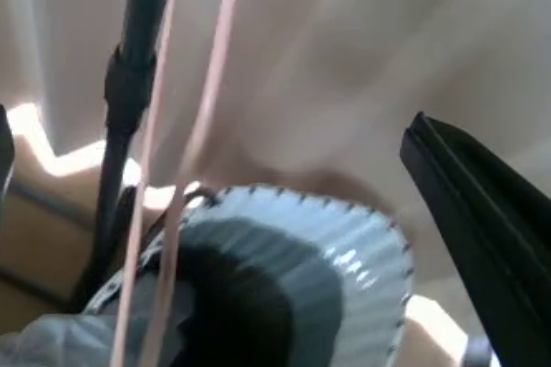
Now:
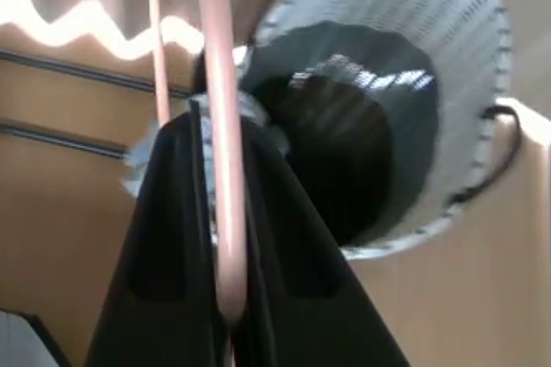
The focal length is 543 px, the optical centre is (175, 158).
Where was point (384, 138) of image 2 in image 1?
[285, 338]
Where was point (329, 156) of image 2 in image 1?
[232, 327]
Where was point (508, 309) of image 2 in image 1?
out of view
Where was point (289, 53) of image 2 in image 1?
[205, 230]
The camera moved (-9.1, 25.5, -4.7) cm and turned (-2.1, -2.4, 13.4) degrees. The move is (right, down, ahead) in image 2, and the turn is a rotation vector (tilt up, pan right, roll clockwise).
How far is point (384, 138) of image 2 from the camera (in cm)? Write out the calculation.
In image 1: (285, 338)
Lens distortion: small
With the camera's turn undone = (285, 338) rotated by (2.1, 2.4, -13.4) degrees = (344, 285)
Shift in y = 285 - 138 = 147 px
Pixels from centre = 285 - 158 = 127 px
Depth = (focal length × move down - pixels from centre × move ahead) / shift = (543 × 25.5 - 127 × (-4.7)) / 147 = (13846.5 - (-596.9)) / 147 = 14443.4 / 147 = 98.3 cm
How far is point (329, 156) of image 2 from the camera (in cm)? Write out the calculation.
In image 1: (232, 327)
Lens distortion: small
With the camera's turn undone = (232, 327) rotated by (2.1, 2.4, -13.4) degrees = (289, 286)
Shift in y = 286 - 156 = 130 px
Pixels from centre = 286 - 158 = 128 px
Depth = (focal length × move down - pixels from centre × move ahead) / shift = (543 × 25.5 - 128 × (-4.7)) / 130 = (13846.5 - (-601.6)) / 130 = 14448.1 / 130 = 111.1 cm
